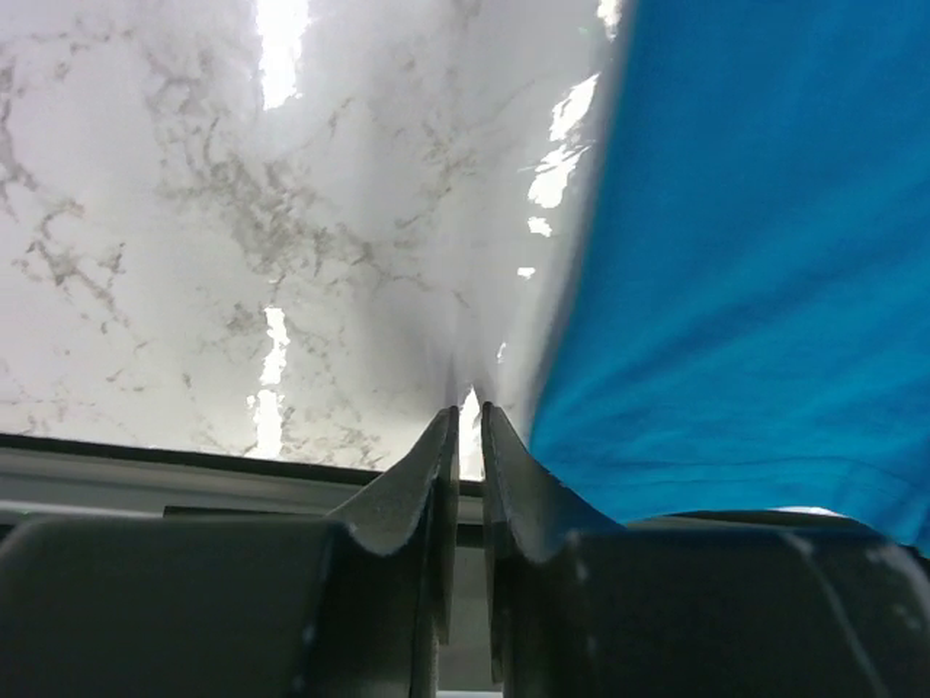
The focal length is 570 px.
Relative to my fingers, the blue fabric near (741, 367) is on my right.
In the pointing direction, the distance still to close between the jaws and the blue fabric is 0.8cm.
